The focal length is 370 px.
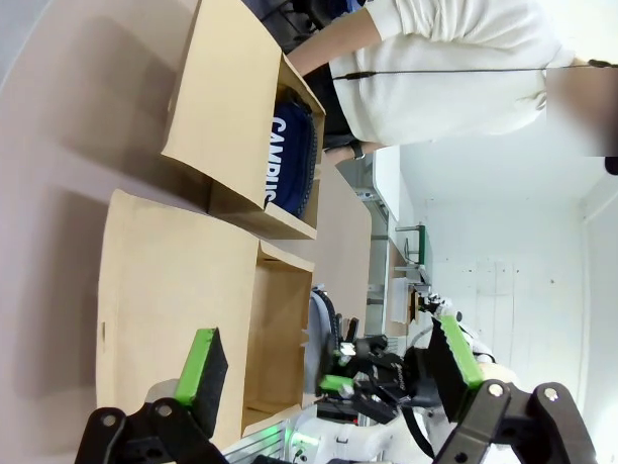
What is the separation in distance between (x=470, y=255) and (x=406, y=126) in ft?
9.16

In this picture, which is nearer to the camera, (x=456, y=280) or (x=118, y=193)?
(x=118, y=193)

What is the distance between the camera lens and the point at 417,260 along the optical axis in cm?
239.0

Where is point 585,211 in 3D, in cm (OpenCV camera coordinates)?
(274.4, -21.3, 290.9)

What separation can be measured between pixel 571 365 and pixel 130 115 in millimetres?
3627

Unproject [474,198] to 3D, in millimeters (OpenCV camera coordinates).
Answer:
(1656, -339, 3417)

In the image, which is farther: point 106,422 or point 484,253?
point 484,253

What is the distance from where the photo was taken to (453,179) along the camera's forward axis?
3256mm

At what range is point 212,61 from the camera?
0.32m

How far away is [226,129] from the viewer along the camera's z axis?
1.159ft

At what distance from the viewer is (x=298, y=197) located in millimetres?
581

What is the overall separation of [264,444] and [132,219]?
0.82 metres

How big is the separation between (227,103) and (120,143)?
0.12 m

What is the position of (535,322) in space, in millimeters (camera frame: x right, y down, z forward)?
(2065, 820, 2822)

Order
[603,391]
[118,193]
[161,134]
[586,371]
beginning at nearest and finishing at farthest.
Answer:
[118,193] → [161,134] → [603,391] → [586,371]

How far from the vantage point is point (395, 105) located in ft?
2.75

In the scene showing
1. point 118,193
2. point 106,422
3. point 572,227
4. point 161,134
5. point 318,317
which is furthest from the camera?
point 572,227

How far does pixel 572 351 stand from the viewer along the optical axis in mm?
2588

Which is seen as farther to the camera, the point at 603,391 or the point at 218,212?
the point at 603,391

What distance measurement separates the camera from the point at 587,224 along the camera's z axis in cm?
284.4

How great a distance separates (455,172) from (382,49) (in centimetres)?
265.7

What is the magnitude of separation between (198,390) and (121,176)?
30.2 cm

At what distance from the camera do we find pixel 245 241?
41.2cm
